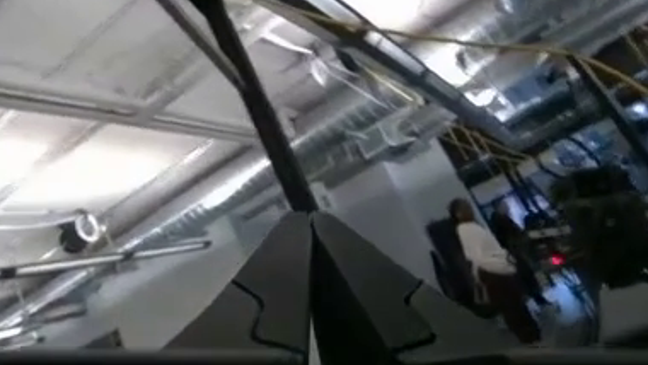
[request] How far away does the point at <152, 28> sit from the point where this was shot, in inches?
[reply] about 125.2 inches
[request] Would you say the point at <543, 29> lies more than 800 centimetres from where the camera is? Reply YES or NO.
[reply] NO
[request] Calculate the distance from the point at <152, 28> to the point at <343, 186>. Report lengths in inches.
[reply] about 120.9 inches
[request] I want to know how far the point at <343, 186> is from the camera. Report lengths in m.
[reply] about 5.829 metres
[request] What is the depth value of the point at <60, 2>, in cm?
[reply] about 266.1 centimetres
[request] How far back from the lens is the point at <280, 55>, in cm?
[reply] about 420.6 centimetres
